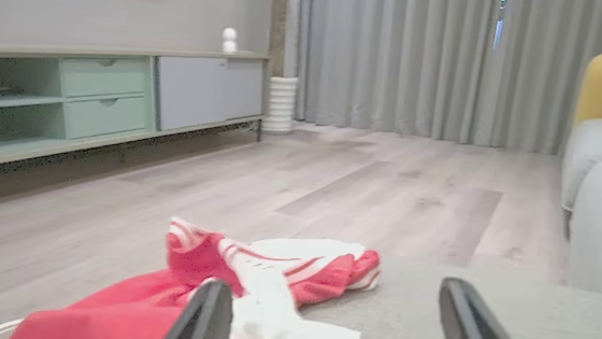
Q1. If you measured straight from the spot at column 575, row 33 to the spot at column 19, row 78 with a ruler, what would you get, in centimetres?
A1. approximately 316.3 centimetres

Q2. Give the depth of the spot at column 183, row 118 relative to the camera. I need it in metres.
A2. approximately 2.553 metres

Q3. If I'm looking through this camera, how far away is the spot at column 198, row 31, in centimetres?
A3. approximately 317.5 centimetres

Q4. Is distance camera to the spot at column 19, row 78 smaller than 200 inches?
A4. yep

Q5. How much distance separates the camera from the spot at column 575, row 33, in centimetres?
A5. approximately 342.6 centimetres

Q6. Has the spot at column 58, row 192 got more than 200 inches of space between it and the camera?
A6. nope

